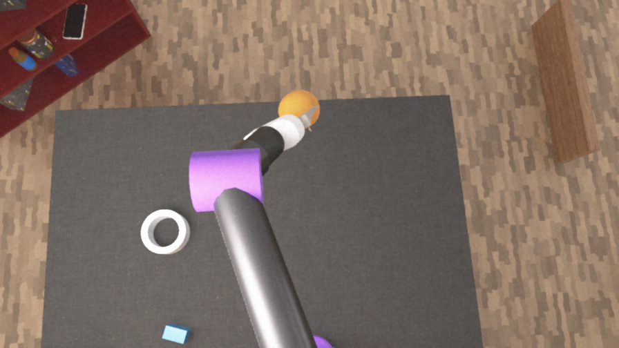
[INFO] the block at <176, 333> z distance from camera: 101 centimetres.
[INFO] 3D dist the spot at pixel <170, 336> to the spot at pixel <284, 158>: 51 centimetres.
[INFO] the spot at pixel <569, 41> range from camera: 186 centimetres.
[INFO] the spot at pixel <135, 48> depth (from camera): 201 centimetres.
